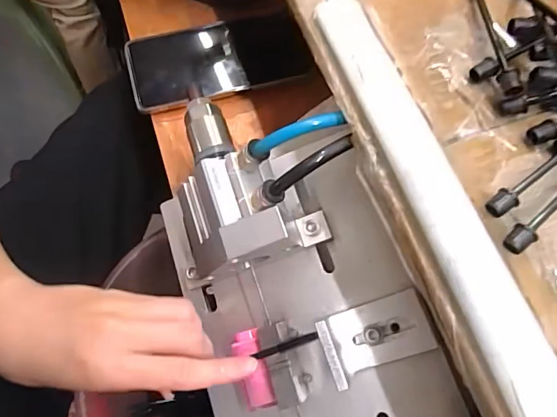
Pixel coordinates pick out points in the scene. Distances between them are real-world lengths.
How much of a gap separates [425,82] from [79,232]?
442 mm

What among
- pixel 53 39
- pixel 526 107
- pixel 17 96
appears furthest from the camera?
pixel 17 96

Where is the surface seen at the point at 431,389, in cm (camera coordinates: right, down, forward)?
(9.4, 11.2, 28.2)

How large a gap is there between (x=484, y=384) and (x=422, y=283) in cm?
5.0

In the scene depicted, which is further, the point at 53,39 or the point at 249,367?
the point at 53,39

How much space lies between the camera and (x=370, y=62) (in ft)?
0.81

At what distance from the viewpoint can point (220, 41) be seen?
1.333 ft

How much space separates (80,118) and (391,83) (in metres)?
0.37

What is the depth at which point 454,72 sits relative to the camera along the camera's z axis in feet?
0.85

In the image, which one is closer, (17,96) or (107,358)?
(107,358)

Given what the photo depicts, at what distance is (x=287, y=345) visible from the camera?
252 mm

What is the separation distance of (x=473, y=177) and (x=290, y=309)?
0.14m

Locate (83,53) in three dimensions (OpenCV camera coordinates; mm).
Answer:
(-396, -315, 871)

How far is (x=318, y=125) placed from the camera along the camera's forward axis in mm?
257

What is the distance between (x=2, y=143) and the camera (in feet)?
4.00

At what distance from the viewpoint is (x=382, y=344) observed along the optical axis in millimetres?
284

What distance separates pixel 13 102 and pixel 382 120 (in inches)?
49.04

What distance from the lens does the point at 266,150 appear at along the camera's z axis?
0.26m

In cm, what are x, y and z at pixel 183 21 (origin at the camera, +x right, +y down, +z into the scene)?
(-9.1, -17.9, 41.8)

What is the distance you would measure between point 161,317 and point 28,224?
354mm

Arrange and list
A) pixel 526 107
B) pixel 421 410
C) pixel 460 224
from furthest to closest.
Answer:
1. pixel 421 410
2. pixel 526 107
3. pixel 460 224

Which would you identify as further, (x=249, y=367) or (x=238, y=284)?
(x=238, y=284)

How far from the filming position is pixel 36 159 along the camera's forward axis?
0.49 m
